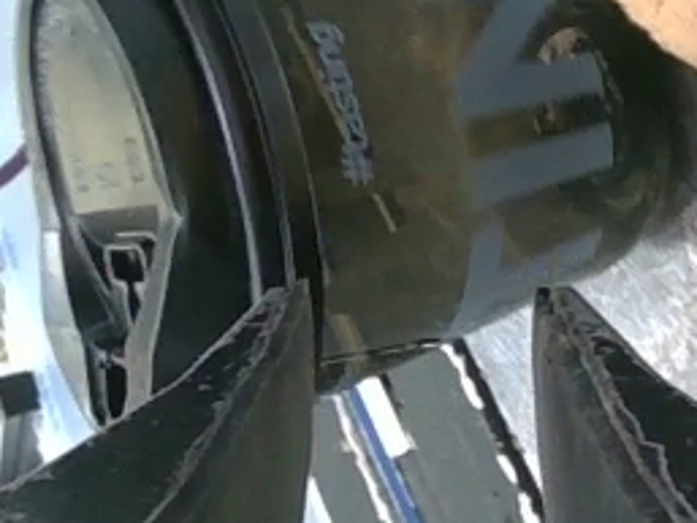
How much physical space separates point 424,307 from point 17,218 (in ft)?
1.970

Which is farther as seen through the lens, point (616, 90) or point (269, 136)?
point (616, 90)

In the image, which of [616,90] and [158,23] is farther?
[616,90]

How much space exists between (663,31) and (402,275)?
77 millimetres

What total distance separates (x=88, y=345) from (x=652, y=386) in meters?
0.115

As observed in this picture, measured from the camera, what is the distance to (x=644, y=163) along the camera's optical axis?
0.669 ft

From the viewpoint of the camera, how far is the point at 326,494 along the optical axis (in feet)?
1.288

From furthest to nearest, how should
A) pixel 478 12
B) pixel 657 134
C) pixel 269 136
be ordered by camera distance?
pixel 657 134 → pixel 478 12 → pixel 269 136

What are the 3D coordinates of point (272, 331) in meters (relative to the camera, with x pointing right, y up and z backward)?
(-0.008, -0.007, -0.125)

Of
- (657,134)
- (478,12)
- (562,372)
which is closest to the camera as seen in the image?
(562,372)

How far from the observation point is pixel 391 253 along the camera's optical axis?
6.65 inches

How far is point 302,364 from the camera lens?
0.437ft

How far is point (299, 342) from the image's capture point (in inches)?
5.14

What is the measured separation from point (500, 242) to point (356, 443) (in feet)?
0.622

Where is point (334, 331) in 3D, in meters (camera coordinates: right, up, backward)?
(-0.002, -0.010, -0.169)

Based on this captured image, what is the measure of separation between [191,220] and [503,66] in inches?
2.23

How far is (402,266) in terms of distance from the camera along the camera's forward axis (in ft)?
0.562

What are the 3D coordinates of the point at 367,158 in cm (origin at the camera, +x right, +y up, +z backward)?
(0.3, 1.5, -16.5)

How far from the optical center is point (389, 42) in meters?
0.170

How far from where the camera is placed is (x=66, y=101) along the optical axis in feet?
0.606

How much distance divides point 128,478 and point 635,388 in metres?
0.046

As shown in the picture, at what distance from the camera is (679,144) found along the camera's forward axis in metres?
0.212
